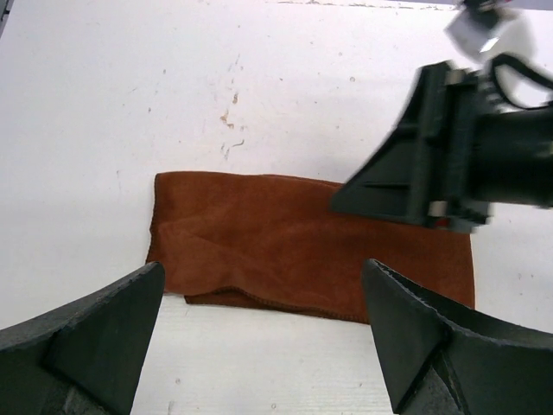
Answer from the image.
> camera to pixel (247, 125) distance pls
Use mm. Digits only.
419
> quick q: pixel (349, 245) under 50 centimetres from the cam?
Yes.
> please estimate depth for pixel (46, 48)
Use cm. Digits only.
43.8
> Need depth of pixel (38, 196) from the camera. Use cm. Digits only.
36.5
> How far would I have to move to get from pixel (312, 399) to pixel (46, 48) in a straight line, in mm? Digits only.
531
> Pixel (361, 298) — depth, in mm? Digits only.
346
